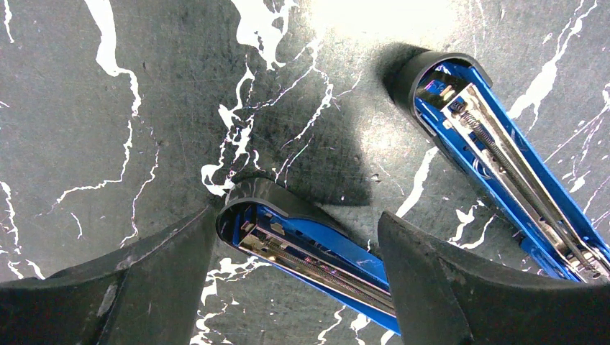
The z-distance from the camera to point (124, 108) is 12.4 centimetres.
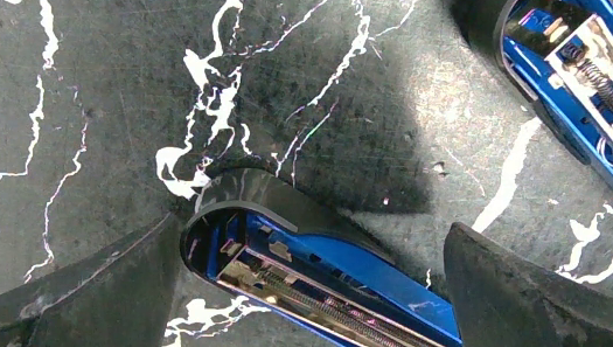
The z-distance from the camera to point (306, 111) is 13.8 centimetres.
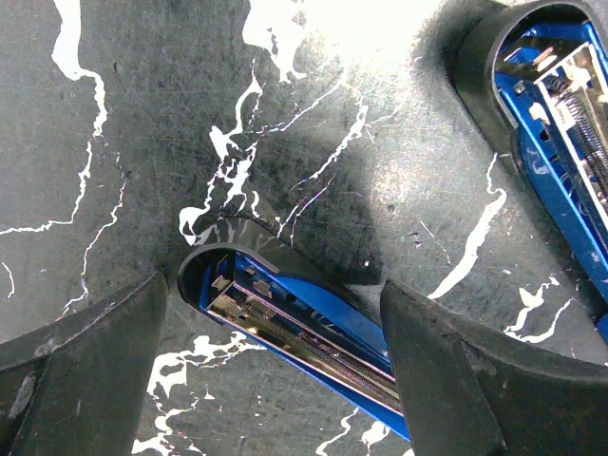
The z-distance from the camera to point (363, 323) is 14.5 centimetres.
